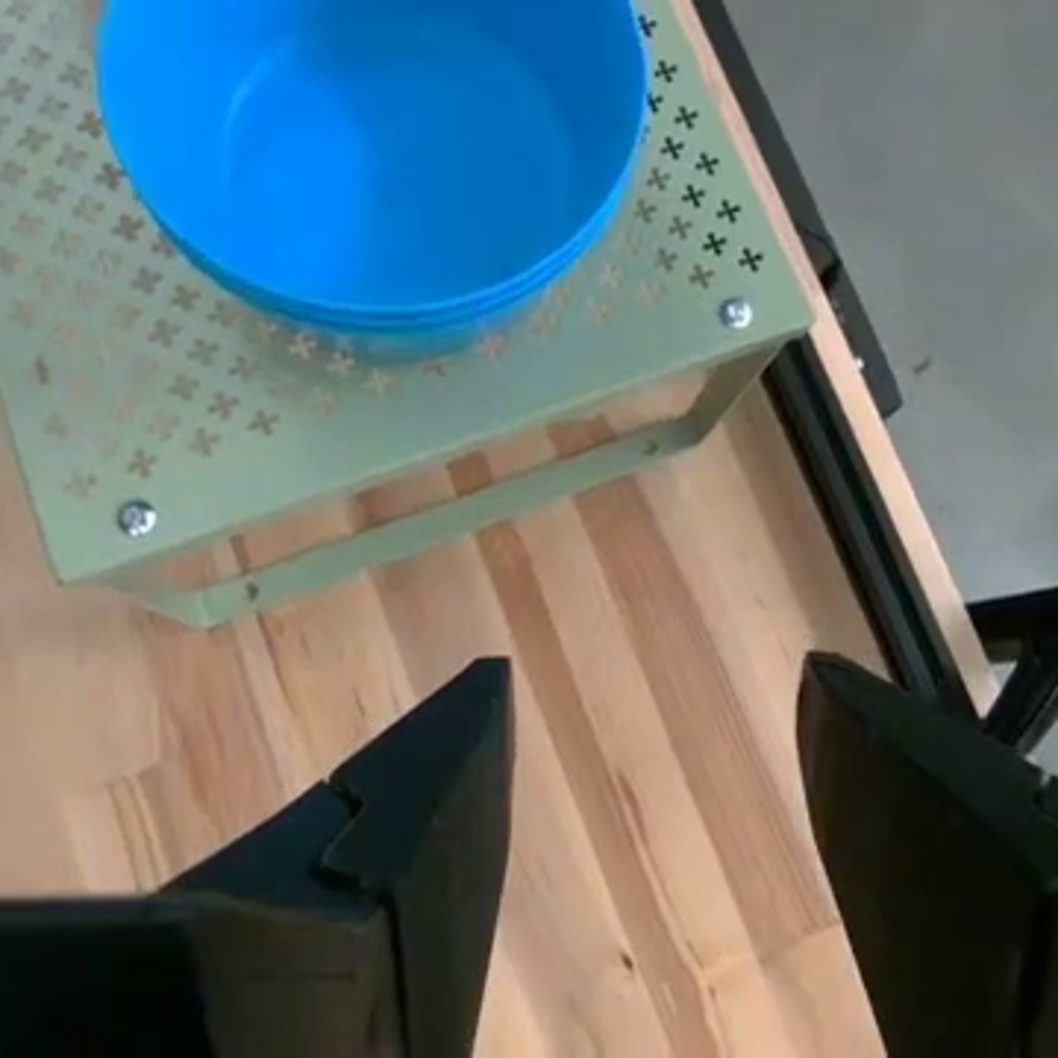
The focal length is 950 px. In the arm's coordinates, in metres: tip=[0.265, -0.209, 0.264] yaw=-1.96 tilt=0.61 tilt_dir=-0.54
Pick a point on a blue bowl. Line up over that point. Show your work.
Blue bowl: at (377, 145)
Where the gripper would land: (525, 743)
Error right in the picture ≈ -0.050 m
Error up in the picture ≈ 0.150 m
Picture right, in the arm's axes = (cos(yaw), sin(yaw)) = (cos(-1.96), sin(-1.96)) = (-0.379, -0.925)
Picture up, in the arm's axes = (-sin(yaw), cos(yaw)) = (0.925, -0.379)
Move = error right · picture right + error up · picture up = -0.050 · (-0.379, -0.925) + 0.150 · (0.925, -0.379) = (0.158, -0.011) m
New position = tip + move = (0.265, -0.209) + (0.158, -0.011) = (0.423, -0.220) m
Length of the move = √(0.158² + (-0.011)²) = 0.158 m
Already lined up (within 0.02 m)? 0.158 ≥ 0.02, so no
